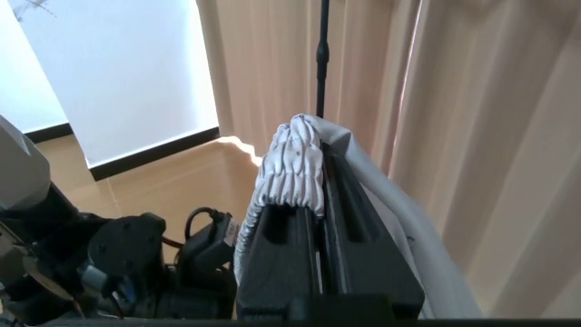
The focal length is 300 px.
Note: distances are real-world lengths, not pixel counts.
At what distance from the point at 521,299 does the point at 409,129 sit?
53.2cm

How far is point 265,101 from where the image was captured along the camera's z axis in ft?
4.305

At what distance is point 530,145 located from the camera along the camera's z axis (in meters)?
0.597

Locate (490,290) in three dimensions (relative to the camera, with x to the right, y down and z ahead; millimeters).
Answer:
(583, 363, 833)

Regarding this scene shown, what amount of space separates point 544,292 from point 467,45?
622mm

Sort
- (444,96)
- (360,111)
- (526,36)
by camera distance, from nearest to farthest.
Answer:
(526,36) < (444,96) < (360,111)

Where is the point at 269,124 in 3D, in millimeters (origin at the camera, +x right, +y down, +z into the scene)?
(-89, -185, 1400)

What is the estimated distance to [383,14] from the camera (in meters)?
0.696

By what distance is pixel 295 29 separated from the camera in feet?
3.142

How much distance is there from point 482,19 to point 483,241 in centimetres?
54.3

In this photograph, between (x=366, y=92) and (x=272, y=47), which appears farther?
(x=272, y=47)

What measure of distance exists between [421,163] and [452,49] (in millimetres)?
310

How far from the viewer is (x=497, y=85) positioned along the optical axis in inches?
23.95

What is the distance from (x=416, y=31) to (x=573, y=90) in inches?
12.95

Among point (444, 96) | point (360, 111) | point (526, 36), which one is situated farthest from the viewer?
point (360, 111)

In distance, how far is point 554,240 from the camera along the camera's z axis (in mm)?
646

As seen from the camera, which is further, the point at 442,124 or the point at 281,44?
the point at 281,44

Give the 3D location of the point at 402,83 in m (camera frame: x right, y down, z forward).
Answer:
(0.306, -0.216, 0.781)

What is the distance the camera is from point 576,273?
0.633 m

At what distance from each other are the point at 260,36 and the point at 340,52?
15.05 inches

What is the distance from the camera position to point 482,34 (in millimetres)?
597

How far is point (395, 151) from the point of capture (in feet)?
2.905
